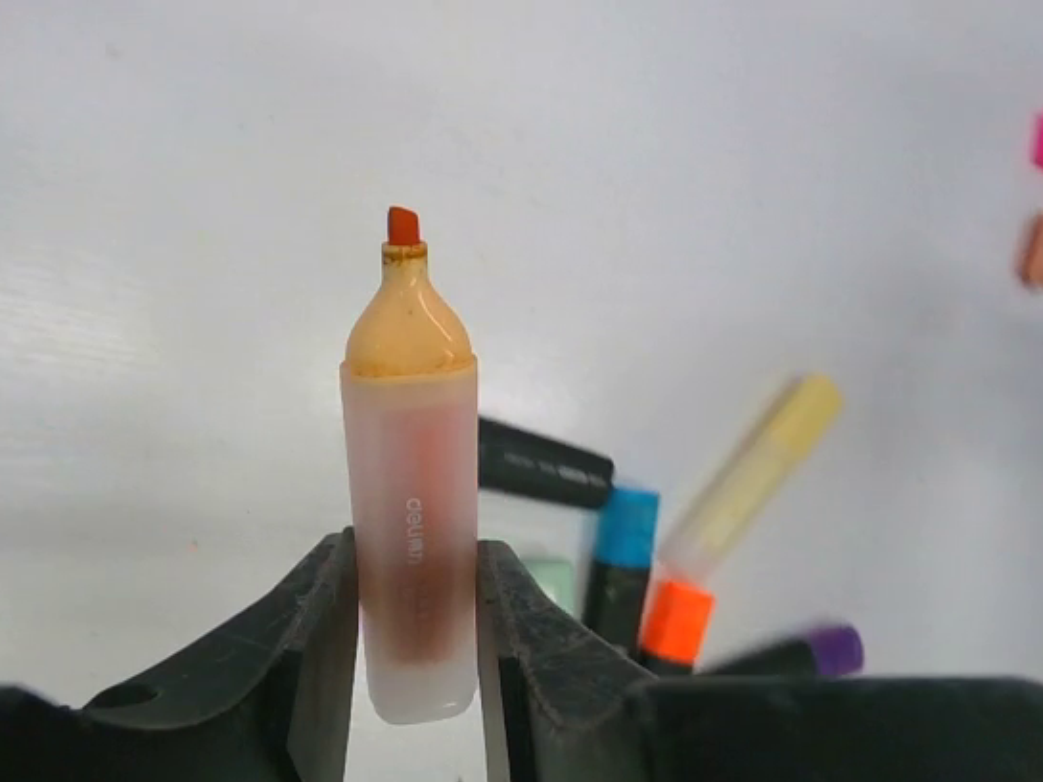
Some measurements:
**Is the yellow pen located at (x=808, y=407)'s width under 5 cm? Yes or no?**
yes

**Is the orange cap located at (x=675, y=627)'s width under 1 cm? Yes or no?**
no

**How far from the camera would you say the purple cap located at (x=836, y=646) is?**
36.1 cm

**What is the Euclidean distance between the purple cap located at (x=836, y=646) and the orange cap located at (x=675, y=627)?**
9.7 cm

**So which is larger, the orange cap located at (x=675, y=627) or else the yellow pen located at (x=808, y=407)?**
the yellow pen

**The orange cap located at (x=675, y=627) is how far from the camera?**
32.6 cm

